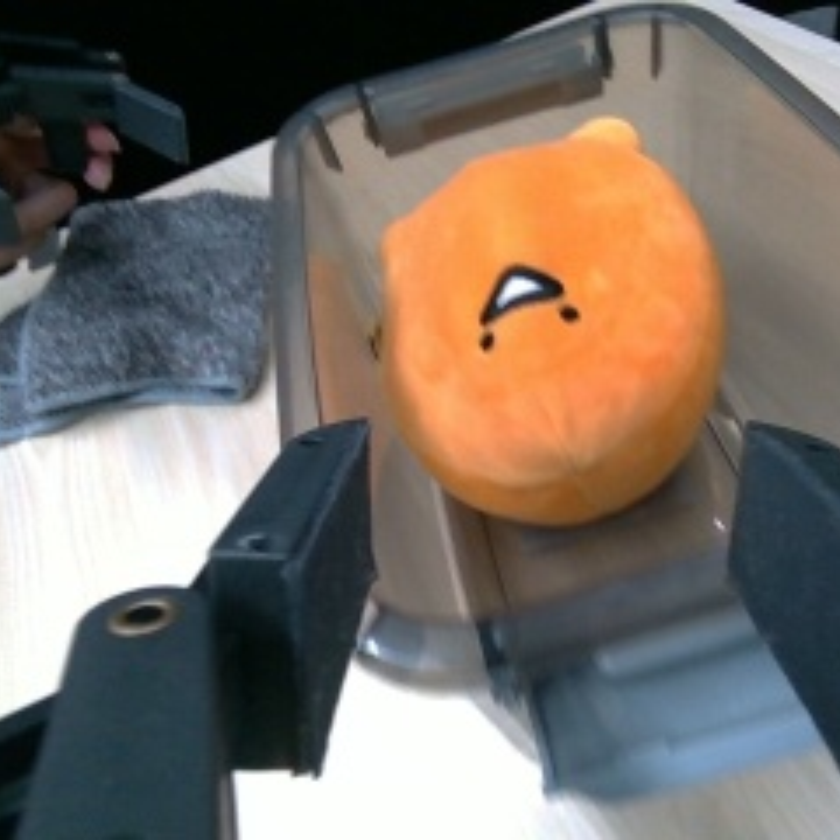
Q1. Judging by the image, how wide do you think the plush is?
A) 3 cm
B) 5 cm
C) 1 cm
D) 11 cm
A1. D)

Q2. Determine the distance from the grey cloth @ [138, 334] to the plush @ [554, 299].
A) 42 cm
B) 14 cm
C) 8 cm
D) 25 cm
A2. D)

